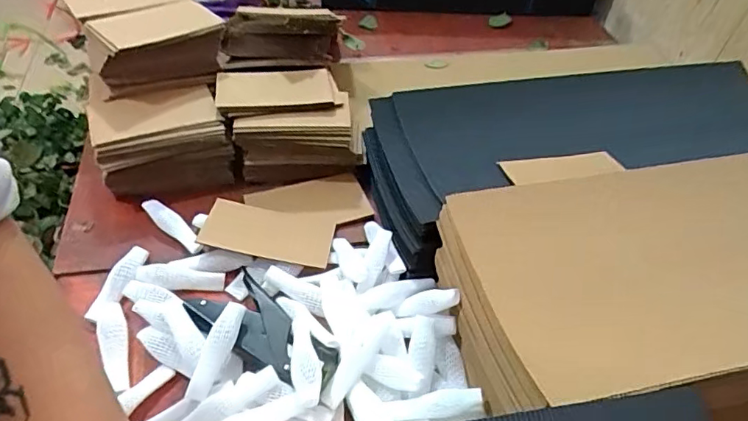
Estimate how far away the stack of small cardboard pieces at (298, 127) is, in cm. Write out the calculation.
Endpoints: (215, 105), (349, 105)
True size: about 17.0 cm
Size in the image = 349 - 215 = 134 px
Focal length: about 530 px
Distance from the camera = focal length * true size / size in the image = 530 * 17.0 / 134 = 67.2 cm
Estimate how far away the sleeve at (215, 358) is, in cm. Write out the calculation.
Endpoints: (235, 302), (197, 402)
True size: about 9.6 cm
Size in the image = sqrt((235 - 197)^2 + (402 - 302)^2) = 107 px
Distance from the camera = focal length * true size / size in the image = 530 * 9.6 / 107 = 47.6 cm
